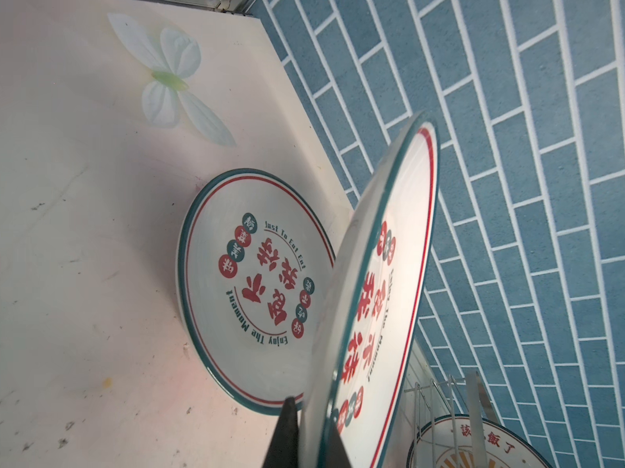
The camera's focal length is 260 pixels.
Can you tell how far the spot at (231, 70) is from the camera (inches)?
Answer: Roughly 11.9in from the viewpoint.
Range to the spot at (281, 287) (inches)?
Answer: Looks like 10.1in.
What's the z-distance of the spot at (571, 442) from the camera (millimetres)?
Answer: The camera is 593mm from the spot at (571, 442).
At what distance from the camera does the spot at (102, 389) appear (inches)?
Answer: 5.1in from the camera.
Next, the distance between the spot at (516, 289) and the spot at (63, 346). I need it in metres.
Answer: Close to 0.598m.
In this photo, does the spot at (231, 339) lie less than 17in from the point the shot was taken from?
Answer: Yes
